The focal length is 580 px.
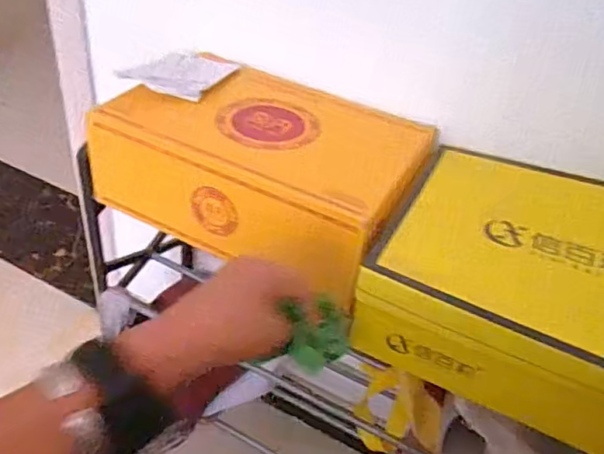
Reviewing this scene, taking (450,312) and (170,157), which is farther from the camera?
(170,157)

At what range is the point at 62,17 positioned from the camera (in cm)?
80.3

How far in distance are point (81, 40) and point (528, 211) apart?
641 millimetres

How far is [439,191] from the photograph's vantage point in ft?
1.824

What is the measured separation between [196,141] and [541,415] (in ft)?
1.297

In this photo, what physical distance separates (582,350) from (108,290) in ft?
1.850

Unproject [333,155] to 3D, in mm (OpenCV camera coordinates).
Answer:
(31, -71, 570)

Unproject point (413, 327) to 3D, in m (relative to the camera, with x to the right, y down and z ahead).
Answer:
(0.095, 0.086, 0.495)

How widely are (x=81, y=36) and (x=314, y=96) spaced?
0.379 metres

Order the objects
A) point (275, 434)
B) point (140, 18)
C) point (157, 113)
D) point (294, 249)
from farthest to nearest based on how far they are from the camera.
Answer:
point (275, 434) > point (140, 18) > point (157, 113) > point (294, 249)

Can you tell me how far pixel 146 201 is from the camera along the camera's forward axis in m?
0.602

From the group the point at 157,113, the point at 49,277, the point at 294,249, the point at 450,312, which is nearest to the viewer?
the point at 450,312

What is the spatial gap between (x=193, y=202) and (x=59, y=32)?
0.419 metres

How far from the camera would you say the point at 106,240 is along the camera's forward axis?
1042 millimetres

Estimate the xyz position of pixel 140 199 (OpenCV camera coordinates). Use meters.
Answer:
(-0.168, -0.029, 0.604)

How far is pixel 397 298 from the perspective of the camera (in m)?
0.492

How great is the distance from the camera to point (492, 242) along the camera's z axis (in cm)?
51.7

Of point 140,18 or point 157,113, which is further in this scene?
point 140,18

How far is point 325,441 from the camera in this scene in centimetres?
94.4

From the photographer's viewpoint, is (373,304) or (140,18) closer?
(373,304)

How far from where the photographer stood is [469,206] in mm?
544

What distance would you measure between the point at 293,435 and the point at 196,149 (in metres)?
0.571

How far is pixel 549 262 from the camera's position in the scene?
0.492 m
